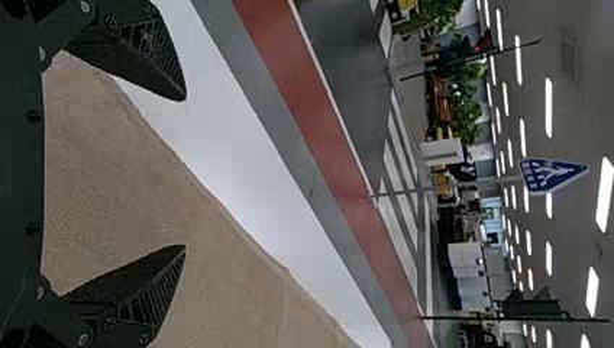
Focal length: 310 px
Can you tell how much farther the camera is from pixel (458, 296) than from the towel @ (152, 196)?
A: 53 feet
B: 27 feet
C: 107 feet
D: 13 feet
B
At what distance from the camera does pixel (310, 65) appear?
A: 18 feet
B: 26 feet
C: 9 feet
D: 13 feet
C
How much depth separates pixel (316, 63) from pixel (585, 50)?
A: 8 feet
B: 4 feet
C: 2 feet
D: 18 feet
B
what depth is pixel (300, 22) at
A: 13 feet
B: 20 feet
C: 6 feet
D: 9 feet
D
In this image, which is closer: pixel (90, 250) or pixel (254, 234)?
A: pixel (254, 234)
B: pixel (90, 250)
B
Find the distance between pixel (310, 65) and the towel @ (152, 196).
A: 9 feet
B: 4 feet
A
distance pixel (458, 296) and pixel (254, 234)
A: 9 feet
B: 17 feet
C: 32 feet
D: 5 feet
C
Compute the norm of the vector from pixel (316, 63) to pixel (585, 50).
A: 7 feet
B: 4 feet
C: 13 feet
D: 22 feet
C
